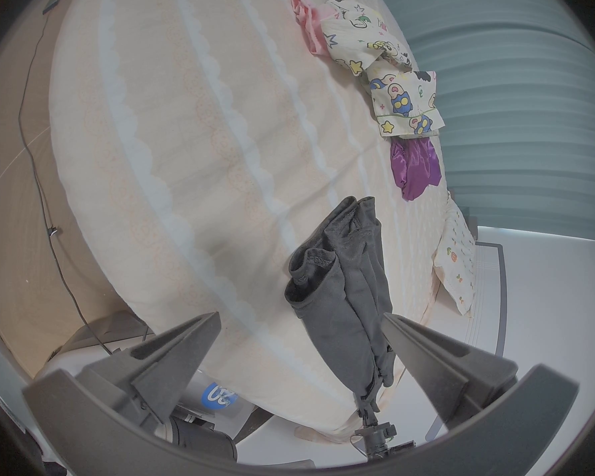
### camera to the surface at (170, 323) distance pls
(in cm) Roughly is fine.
11cm

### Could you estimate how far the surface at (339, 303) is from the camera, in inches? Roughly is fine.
8in

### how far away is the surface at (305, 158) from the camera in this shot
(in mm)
168mm

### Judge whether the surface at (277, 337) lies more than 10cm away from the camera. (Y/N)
Y

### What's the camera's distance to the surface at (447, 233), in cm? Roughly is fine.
73cm

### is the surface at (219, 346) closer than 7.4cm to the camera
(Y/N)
N

